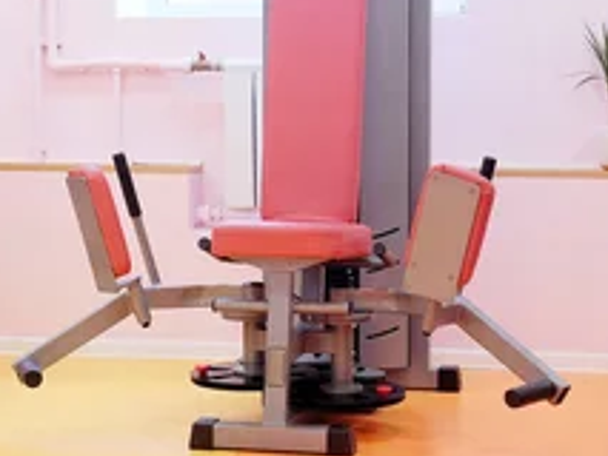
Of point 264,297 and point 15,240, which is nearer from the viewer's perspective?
point 264,297

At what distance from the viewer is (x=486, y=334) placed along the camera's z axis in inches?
152

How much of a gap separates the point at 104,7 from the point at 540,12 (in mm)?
1575

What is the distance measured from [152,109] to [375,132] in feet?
4.02

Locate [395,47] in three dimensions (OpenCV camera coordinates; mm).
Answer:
(273, -542, 4444)

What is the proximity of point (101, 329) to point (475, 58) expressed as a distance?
184 centimetres

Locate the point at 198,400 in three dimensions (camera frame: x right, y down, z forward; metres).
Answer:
(-0.31, 0.51, 4.46)

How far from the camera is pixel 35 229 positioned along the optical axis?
17.1ft

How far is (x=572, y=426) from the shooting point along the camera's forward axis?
13.5 feet

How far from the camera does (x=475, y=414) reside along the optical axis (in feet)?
14.1

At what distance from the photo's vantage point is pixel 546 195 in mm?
4938

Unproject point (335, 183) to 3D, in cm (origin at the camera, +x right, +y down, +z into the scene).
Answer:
(9, -12, 409)

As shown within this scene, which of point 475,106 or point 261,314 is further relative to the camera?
point 475,106

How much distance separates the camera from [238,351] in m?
5.18

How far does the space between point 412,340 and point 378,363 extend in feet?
0.43

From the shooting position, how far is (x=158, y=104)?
540cm

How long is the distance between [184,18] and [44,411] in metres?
1.67

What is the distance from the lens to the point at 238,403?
447 centimetres

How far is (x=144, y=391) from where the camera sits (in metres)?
4.60

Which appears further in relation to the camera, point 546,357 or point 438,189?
point 546,357

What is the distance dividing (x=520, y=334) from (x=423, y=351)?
0.53 metres
